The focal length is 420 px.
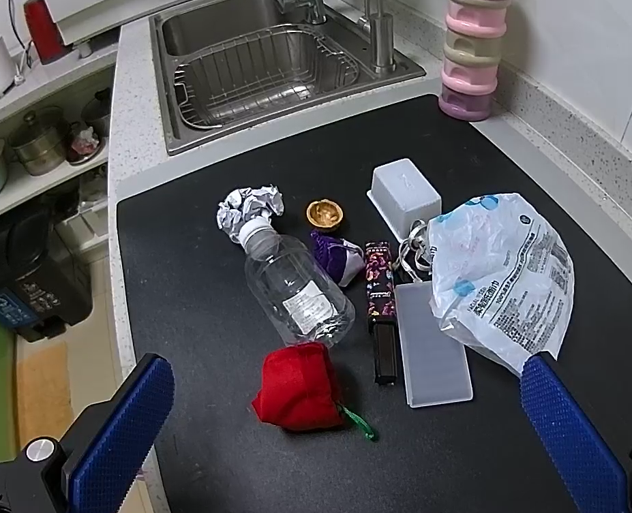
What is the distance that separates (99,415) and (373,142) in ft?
1.512

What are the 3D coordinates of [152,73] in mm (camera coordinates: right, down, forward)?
(-324, -351, 715)

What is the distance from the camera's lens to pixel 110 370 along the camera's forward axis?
4.142 ft

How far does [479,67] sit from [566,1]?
5.40 inches

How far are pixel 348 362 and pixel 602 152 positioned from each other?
1.174 ft

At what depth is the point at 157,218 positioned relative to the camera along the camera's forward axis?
45.4 cm

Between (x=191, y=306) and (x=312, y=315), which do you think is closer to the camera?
(x=312, y=315)

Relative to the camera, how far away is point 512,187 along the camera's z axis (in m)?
0.418

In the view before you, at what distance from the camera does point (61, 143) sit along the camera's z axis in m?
1.295

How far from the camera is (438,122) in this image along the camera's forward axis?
503 millimetres

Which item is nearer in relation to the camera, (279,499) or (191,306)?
(279,499)

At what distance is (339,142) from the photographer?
49.8 centimetres

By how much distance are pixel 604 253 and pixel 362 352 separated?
0.264 metres

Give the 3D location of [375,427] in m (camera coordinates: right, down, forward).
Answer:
(0.043, 0.127, 0.289)

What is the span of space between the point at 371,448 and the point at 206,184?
0.344 m

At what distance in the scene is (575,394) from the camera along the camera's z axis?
0.268 ft

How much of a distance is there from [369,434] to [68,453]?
24.5cm

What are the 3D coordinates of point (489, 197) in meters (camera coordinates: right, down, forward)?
(0.148, -0.050, 0.333)

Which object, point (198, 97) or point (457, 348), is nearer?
point (457, 348)

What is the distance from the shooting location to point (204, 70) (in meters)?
0.776

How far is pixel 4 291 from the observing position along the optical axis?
3.730 ft

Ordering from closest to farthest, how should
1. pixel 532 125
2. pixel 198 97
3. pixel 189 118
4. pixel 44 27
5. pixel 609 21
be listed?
pixel 609 21, pixel 532 125, pixel 189 118, pixel 198 97, pixel 44 27

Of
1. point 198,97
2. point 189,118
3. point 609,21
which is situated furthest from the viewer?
point 198,97
